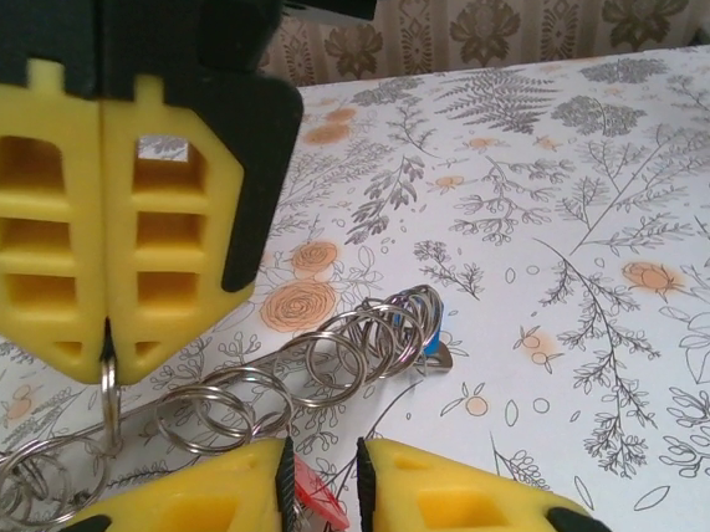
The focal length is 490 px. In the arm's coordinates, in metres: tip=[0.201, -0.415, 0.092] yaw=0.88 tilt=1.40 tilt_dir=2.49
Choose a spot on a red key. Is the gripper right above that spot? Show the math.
Red key: pixel (327, 509)
Where the gripper would land: (328, 460)
Offset right in the image: about -0.013 m
Offset up in the image: about 0.025 m (as if seen from straight overhead; perspective puts the point's pixel below the landing spot)
Image right, in the arm's axes = (cos(yaw), sin(yaw)) = (cos(0.88), sin(0.88)) = (0.637, 0.771)
Image up, in the arm's axes = (-sin(yaw), cos(yaw)) = (-0.771, 0.637)
Move = offset right * image right + offset up * image up = -0.013 * (0.637, 0.771) + 0.025 * (-0.771, 0.637) = (-0.028, 0.006) m
Goal = tip + move = (0.201, -0.415) + (-0.028, 0.006) = (0.173, -0.409) m
Distance to move = sqrt((-0.028)^2 + 0.006^2) = 0.029 m
Lined up (within 0.02 m)? 0.029 >= 0.02, so no
